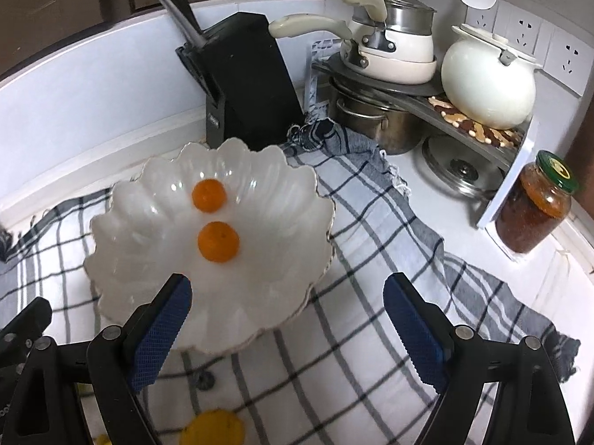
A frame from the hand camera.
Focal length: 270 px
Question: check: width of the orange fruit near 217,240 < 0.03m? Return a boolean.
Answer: False

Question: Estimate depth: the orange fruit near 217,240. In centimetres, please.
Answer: Around 29.1cm

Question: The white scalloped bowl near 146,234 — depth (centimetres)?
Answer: Around 32.5cm

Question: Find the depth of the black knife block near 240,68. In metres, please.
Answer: Around 0.344m

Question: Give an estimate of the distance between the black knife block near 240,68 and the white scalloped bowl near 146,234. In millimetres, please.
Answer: Around 258mm

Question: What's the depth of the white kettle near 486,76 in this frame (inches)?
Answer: Around 10.4in

